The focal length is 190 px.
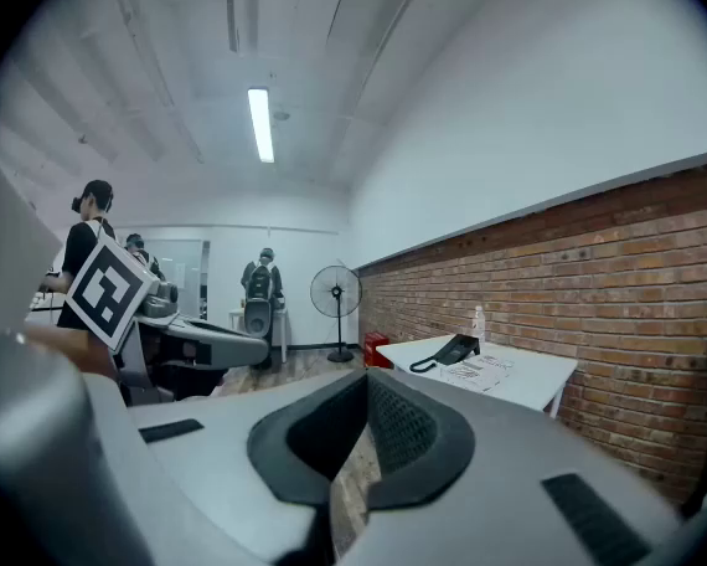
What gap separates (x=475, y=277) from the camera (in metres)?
1.042

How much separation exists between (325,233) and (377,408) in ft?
11.432

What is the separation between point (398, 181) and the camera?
169.4 centimetres

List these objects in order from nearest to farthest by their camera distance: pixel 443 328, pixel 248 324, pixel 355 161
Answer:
1. pixel 443 328
2. pixel 248 324
3. pixel 355 161

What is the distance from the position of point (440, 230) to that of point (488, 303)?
0.569 meters

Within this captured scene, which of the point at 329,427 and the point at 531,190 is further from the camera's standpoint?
the point at 531,190

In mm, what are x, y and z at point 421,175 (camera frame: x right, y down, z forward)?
(545, -881, 1341)

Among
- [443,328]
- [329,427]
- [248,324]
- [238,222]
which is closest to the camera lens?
[329,427]

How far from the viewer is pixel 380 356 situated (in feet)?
6.585

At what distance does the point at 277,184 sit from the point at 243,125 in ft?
4.065

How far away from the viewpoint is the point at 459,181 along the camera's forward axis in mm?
964

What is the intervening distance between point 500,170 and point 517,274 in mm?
547

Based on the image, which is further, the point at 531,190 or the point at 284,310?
the point at 284,310

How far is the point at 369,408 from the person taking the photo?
0.101 m

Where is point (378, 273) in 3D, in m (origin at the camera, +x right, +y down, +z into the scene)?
(0.348, -0.127, 2.539)

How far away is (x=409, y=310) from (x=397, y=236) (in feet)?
2.426

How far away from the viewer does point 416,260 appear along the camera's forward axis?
1.693 metres

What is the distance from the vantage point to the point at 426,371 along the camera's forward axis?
0.664m

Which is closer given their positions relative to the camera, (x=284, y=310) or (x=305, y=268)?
(x=284, y=310)

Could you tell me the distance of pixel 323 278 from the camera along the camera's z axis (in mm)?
2906

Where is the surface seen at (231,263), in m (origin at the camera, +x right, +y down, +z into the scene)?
(-2.138, -0.321, 2.978)

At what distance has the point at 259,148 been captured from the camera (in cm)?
201.4

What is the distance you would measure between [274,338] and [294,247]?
158.9 centimetres
